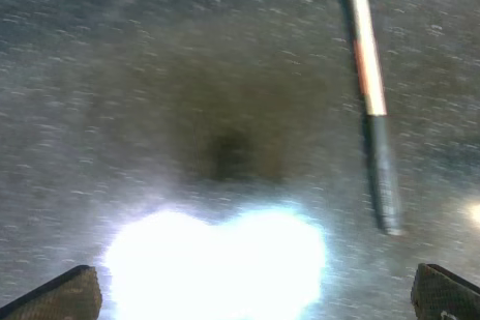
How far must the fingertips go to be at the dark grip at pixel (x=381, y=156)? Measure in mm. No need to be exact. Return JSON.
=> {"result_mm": 154}
